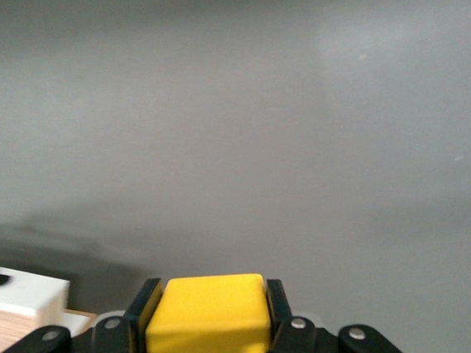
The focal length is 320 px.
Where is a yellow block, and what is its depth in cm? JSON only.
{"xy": [207, 329], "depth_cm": 12.0}
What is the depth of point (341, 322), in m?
0.593
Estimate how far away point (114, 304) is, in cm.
59.3
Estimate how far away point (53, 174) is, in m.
0.543
